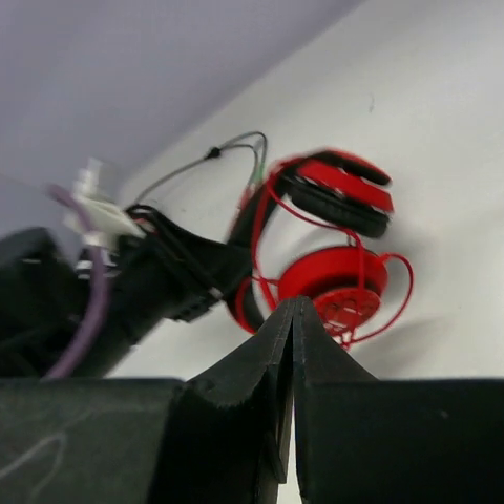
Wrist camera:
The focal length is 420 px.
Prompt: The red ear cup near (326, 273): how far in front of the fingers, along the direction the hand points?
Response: Around 3.5 inches forward.

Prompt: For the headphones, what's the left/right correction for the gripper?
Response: Something like 0.8 inches right.

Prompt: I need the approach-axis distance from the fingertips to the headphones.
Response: That'd be 6.3 inches.

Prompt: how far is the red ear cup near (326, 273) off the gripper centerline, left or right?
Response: That's 0.6 inches right.

